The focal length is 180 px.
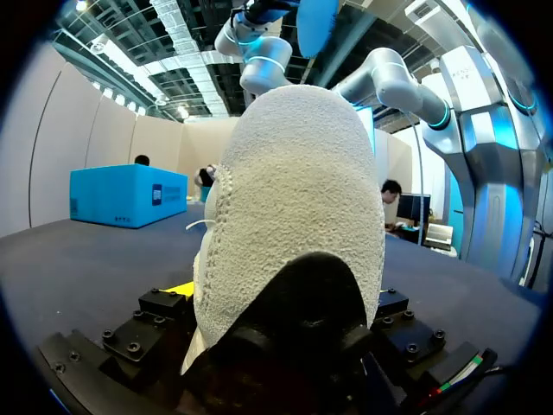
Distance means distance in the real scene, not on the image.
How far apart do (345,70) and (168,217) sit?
5733mm

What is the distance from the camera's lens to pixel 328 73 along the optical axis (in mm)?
3795

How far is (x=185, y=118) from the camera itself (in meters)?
5.254

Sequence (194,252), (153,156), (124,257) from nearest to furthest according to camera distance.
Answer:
(124,257), (194,252), (153,156)

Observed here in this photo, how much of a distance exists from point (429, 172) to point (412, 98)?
280.2 cm

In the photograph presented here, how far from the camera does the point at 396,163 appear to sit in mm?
2222

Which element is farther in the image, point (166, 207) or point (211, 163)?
point (211, 163)

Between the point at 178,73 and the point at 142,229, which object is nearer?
the point at 142,229

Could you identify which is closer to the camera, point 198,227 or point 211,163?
point 198,227

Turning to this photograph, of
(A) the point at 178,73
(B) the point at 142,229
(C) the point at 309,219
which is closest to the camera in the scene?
(C) the point at 309,219

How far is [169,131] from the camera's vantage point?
7.070ft

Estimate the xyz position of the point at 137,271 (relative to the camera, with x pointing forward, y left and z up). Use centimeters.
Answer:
(15.3, 15.2, -6.6)

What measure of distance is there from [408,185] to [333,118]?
3.234 meters

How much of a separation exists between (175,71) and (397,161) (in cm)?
582.1

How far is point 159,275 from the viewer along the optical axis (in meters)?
0.157

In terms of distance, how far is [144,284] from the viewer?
0.437 ft

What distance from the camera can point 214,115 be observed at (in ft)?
18.236

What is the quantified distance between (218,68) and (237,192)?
5990 mm

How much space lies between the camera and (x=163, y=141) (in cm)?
212.3

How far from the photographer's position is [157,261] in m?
0.189

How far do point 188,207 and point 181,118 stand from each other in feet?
20.298

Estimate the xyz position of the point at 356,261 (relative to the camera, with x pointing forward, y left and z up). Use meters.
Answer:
(0.053, -0.026, -0.016)

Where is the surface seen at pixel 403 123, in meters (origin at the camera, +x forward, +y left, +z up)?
(3.515, -3.369, 2.332)
